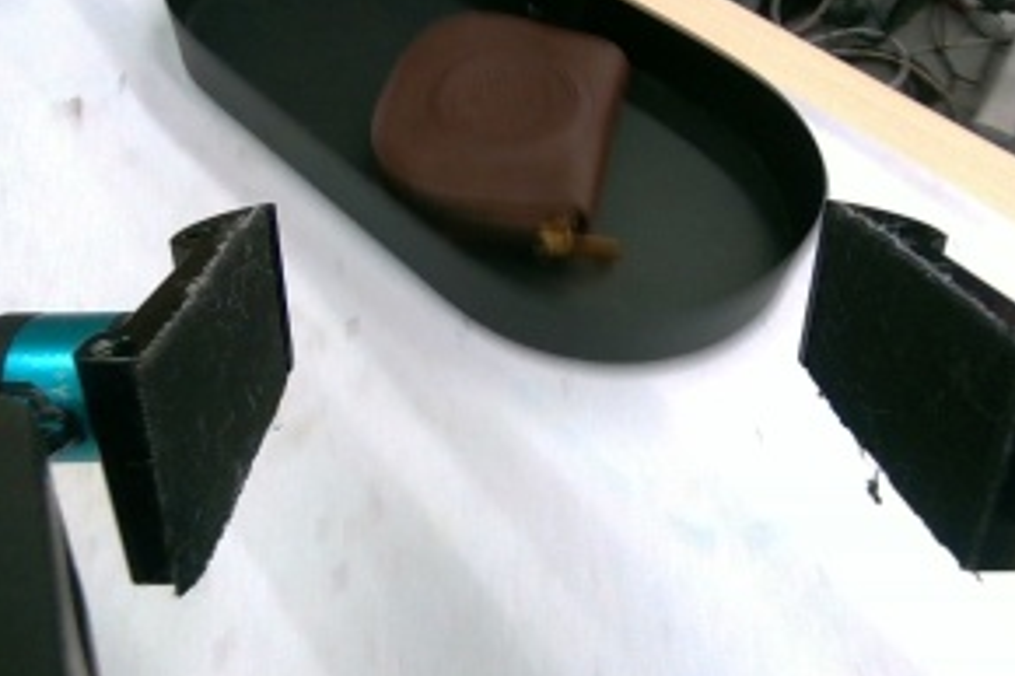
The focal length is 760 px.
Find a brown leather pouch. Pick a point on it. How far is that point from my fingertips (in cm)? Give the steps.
Where the fingertips would meet: at (545, 337), depth ~ 11.2 cm
Brown leather pouch: at (498, 99), depth ~ 27.6 cm
Forward = object depth - fingertip depth = 27.6 - 11.2 = 16.4 cm
Right of the fingertips ~ -0.4 cm
Down from the fingertips ~ -7.7 cm
Distance = sqrt(forward**2 + right**2 + down**2) = sqrt(16.4**2 + (-0.4)**2 + (-7.7)**2) = 18.1 cm
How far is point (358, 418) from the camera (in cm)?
22.7
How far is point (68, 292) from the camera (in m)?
0.248
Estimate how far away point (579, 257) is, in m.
0.269
